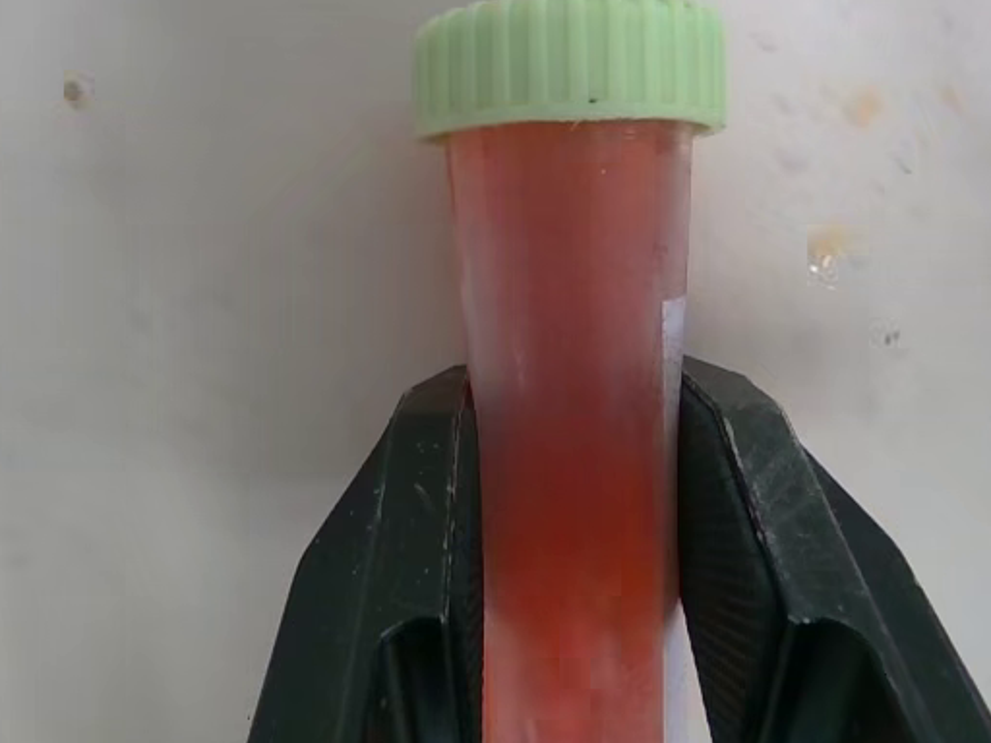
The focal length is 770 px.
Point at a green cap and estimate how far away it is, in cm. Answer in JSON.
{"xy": [571, 55], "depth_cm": 6.9}
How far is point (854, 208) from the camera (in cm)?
10.2
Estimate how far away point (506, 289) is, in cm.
7.7
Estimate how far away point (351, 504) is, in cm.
6.9
